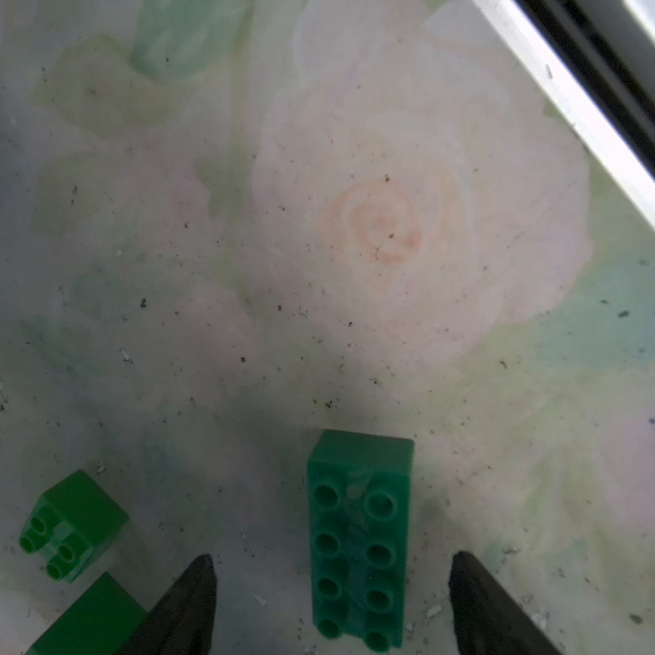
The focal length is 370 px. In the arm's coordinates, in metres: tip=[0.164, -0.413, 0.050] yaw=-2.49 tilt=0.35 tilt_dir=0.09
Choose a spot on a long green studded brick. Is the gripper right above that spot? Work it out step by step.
Long green studded brick: pixel (356, 538)
Where the gripper would land: (344, 528)
Offset right in the picture ≈ 0.003 m
Offset up in the picture ≈ -0.004 m
Picture right, in the arm's axes = (cos(yaw), sin(yaw)) = (cos(-2.49), sin(-2.49)) = (-0.795, -0.606)
Picture up, in the arm's axes = (-sin(yaw), cos(yaw)) = (0.606, -0.795)
Move = offset right · picture right + offset up · picture up = 0.003 · (-0.795, -0.606) + (-0.004) · (0.606, -0.795) = (-0.005, 0.001) m
New position = tip + move = (0.164, -0.413) + (-0.005, 0.001) = (0.159, -0.412) m
Distance to move = √((-0.005)² + 0.001²) = 0.005 m
Lined up (within 0.02 m)? 0.005 < 0.02, so yes
